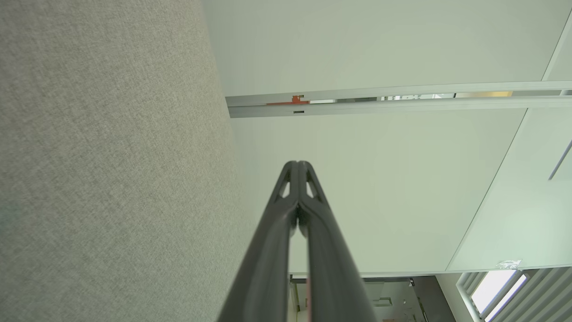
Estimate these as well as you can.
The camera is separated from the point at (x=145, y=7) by 20.4 centimeters.
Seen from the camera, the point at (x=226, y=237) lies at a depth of 37.8 centimeters.
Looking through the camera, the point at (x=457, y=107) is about 67.9 centimeters away.
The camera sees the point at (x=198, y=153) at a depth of 29.5 centimeters.
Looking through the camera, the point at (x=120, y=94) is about 17.7 centimeters away.
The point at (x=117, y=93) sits 17.4 centimeters from the camera.
